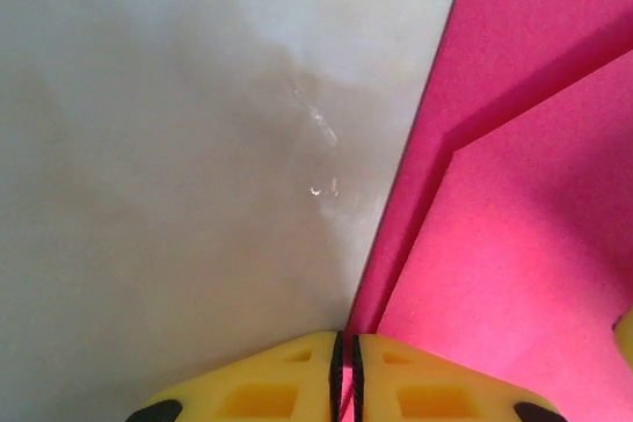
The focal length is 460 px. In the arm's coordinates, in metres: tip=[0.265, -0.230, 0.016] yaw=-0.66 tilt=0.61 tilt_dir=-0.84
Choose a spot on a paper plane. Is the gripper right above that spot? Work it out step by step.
Paper plane: at (538, 196)
Where the gripper would land: (348, 354)
Offset right in the picture: about 0.041 m
Offset up in the picture: about 0.028 m
Picture right, in the arm's axes = (cos(yaw), sin(yaw)) = (cos(-0.66), sin(-0.66)) = (0.790, -0.613)
Picture up, in the arm's axes = (-sin(yaw), cos(yaw)) = (0.613, 0.790)
Move = offset right * picture right + offset up * picture up = 0.041 * (0.790, -0.613) + 0.028 * (0.613, 0.790) = (0.050, -0.003) m
New position = tip + move = (0.265, -0.230) + (0.050, -0.003) = (0.315, -0.233) m
Length of the move = sqrt(0.050^2 + (-0.003)^2) = 0.050 m
Lined up (within 0.02 m)? 0.050 >= 0.02, so no
